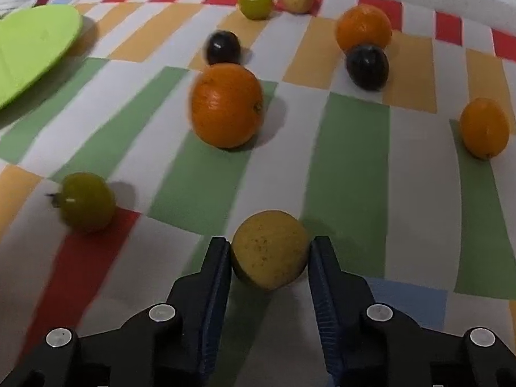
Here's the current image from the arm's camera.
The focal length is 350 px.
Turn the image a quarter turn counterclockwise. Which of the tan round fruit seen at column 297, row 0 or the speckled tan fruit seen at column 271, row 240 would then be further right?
the speckled tan fruit

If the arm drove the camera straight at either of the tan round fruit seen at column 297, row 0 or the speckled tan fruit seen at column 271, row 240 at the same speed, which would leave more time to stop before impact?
the tan round fruit

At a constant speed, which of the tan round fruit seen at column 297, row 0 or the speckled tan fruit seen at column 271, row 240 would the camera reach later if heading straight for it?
the tan round fruit

